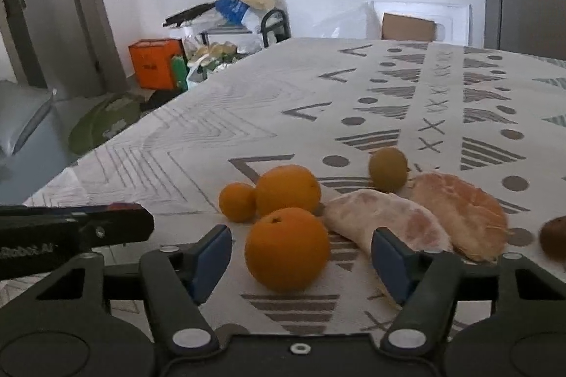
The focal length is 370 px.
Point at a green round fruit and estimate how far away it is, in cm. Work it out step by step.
Location: (388, 168)
Endpoints: (368, 170), (410, 170)
Apparent size = 410 - 368 = 42 px
Physical size ≈ 2.6 cm
Distance from the camera = focal length * physical size / apparent size = 370 * 2.6 / 42 = 22.9 cm
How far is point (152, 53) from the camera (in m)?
2.25
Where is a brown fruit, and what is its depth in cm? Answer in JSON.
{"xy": [561, 236], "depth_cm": 15.1}
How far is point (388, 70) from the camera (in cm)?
38.3
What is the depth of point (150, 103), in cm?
223.8
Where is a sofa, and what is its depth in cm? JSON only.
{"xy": [32, 169], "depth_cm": 120.6}
